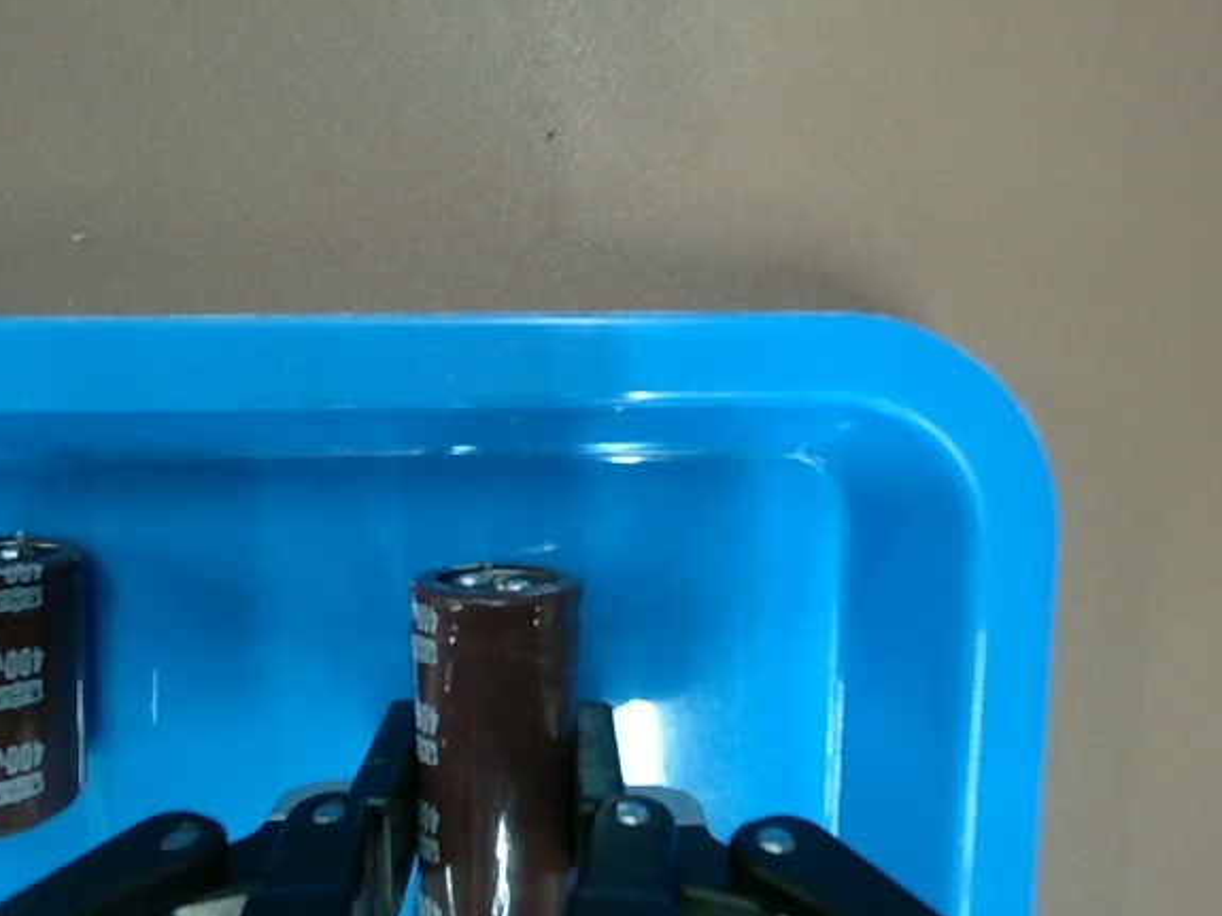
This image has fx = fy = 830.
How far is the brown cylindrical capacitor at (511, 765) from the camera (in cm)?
13.6
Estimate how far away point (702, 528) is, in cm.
15.9
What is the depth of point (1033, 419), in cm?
16.2
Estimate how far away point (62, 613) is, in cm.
14.2
